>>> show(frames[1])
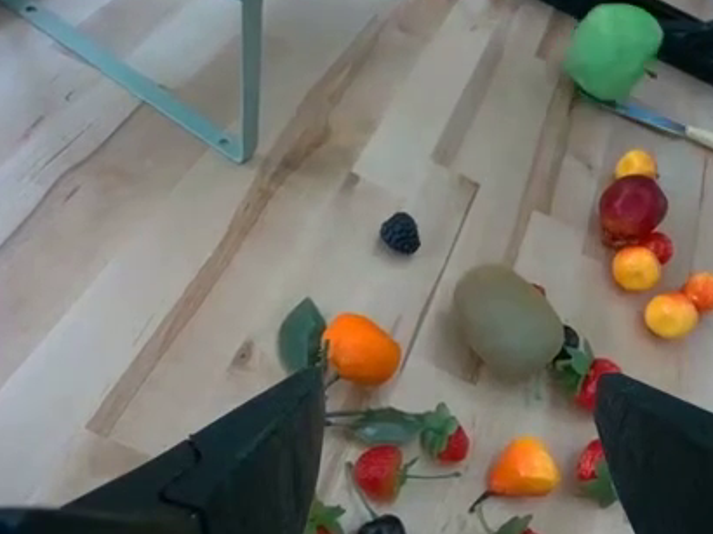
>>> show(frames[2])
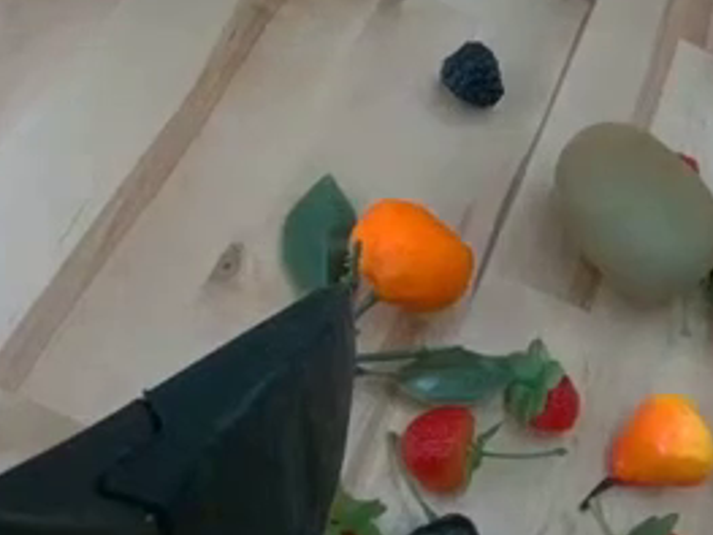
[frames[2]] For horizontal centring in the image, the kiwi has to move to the left.
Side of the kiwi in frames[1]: right.
